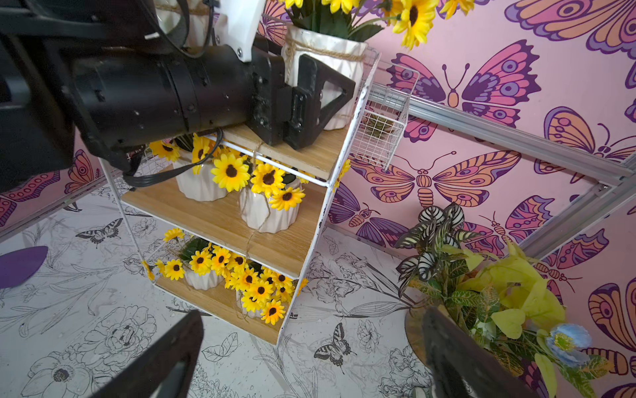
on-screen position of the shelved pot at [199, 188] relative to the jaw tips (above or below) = Above
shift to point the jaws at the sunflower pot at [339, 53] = Right by 21 mm / up by 104 mm
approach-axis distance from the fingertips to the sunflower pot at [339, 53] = 156 mm
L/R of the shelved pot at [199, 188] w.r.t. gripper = Left
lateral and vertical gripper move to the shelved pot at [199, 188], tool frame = Left by 174 mm / down by 55 mm
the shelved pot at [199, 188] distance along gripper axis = 245 mm
